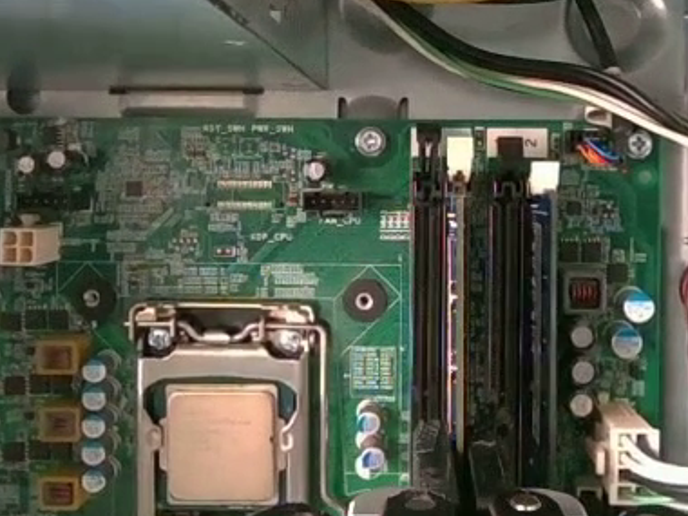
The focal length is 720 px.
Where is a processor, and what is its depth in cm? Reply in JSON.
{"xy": [221, 440], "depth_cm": 19.0}
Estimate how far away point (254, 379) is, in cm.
19.2
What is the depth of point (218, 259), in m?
0.20
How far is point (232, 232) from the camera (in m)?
0.20
